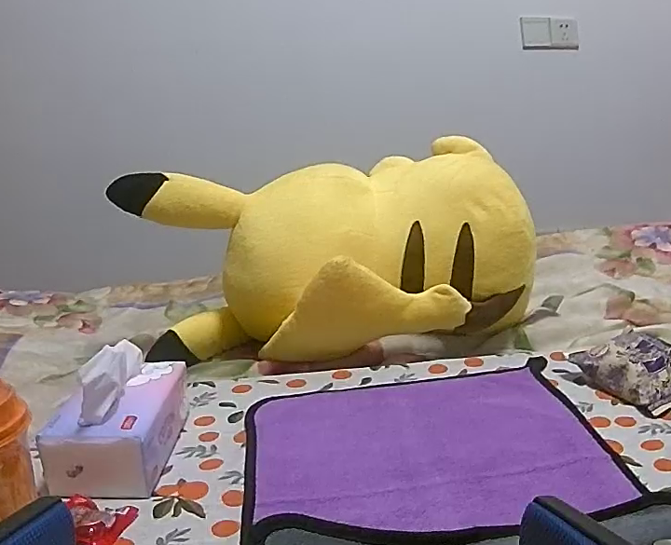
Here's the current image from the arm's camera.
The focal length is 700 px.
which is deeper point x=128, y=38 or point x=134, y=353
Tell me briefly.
Between point x=128, y=38 and point x=134, y=353, the object deeper in the scene is point x=128, y=38.
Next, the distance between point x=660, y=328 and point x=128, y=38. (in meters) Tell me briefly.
The actual distance between point x=660, y=328 and point x=128, y=38 is close to 1.484m.
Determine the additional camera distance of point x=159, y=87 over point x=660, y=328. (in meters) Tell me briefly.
Relative to the camera, point x=159, y=87 is deeper than point x=660, y=328 by 0.955m.
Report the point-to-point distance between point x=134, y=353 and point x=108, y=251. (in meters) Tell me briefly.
The 3D distance between point x=134, y=353 and point x=108, y=251 comes to 1.333m.
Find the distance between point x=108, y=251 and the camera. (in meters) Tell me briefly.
From where the picture was taken, point x=108, y=251 is about 1.842m away.
